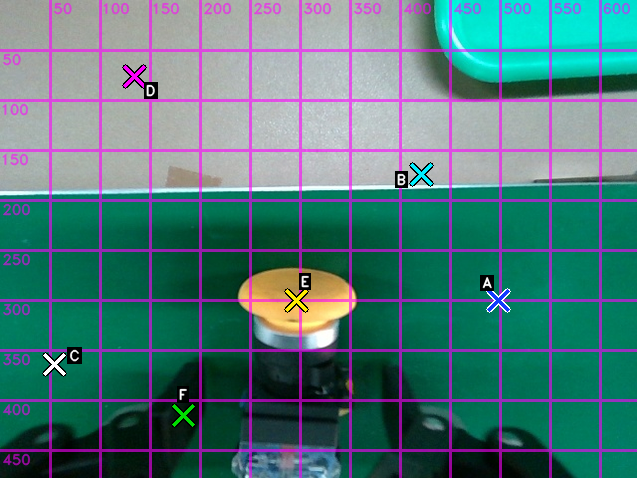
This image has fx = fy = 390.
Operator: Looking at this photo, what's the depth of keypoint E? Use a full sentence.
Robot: The camera is separated from keypoint E by 12.5 cm.
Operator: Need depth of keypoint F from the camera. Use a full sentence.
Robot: The distance between the lens and keypoint F is 13.1 cm.
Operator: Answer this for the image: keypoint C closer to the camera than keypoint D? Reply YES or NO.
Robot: YES
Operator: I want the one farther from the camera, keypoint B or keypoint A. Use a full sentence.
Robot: Of the two, keypoint B and keypoint A, the farther is keypoint B.
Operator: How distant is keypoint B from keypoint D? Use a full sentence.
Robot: distance from keypoint D to keypoint B is roughly 16.3 cm
